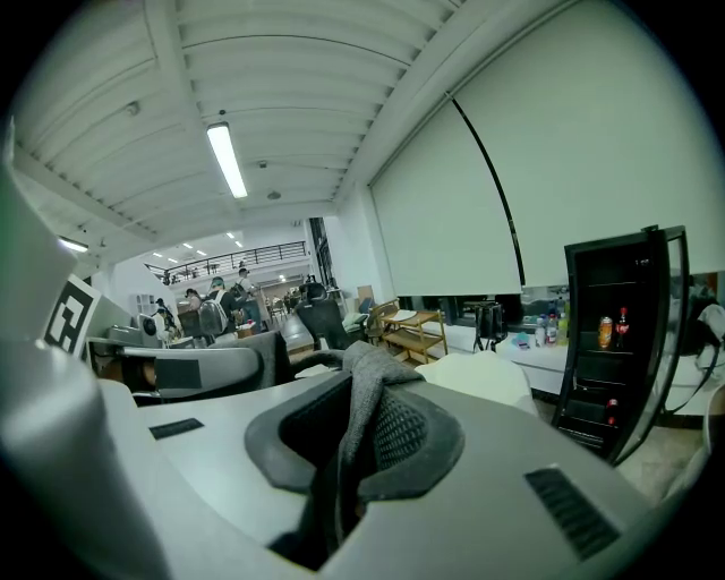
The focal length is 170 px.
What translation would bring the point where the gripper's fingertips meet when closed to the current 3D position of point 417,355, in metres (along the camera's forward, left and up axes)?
(1.662, -0.632, -0.717)

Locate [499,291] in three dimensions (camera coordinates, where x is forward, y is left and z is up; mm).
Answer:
(1138, -1087, -50)

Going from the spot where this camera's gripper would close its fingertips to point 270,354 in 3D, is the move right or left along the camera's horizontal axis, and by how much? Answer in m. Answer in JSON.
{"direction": "left", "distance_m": 0.068}

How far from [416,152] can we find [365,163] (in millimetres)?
740

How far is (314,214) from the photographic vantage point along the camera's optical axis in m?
3.160

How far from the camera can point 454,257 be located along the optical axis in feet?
4.819

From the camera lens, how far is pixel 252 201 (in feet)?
8.057

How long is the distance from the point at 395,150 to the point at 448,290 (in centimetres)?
175.3

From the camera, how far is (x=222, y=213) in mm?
2421

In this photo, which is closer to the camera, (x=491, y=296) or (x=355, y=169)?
(x=491, y=296)

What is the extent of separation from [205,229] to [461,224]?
3.806 m

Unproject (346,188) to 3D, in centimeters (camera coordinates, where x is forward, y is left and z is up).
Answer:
(266.0, 24.6, 162.9)

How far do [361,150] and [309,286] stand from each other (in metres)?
1.906

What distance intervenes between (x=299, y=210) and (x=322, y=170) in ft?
3.325

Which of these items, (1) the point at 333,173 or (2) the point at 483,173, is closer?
(2) the point at 483,173

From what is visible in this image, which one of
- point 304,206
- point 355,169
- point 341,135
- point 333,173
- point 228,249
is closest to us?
point 341,135

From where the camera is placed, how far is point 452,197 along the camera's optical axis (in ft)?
4.343

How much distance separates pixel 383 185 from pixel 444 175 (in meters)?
1.023

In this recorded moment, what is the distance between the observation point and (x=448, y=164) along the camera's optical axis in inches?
49.15

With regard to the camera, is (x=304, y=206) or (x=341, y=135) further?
(x=304, y=206)

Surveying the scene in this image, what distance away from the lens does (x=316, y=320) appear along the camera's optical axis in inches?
60.62

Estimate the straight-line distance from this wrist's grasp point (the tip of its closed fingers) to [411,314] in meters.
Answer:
1.530

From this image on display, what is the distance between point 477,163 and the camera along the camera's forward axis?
1.018m

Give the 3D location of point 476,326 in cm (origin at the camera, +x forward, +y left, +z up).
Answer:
(126.4, -97.1, -34.8)

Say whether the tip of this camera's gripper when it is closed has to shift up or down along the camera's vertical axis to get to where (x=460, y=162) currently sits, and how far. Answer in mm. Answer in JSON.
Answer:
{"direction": "up", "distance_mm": 1084}

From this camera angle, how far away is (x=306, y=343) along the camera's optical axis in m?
2.863

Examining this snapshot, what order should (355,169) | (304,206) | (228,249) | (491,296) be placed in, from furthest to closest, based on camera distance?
(228,249)
(304,206)
(355,169)
(491,296)
